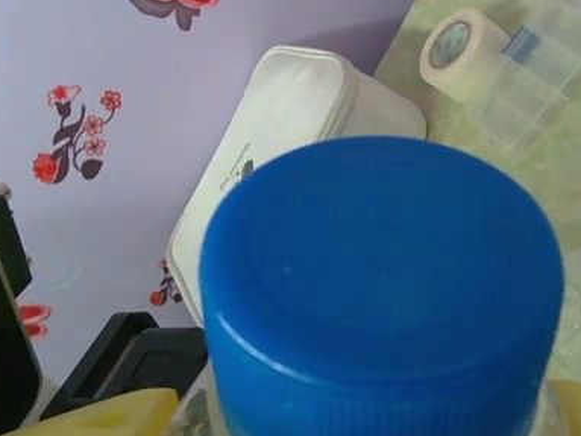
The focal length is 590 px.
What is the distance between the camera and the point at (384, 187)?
0.074m
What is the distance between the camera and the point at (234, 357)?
0.065m
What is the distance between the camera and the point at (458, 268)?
0.065m
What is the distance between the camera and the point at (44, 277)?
0.653m
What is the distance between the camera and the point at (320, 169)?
0.078m
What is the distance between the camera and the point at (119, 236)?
0.662m
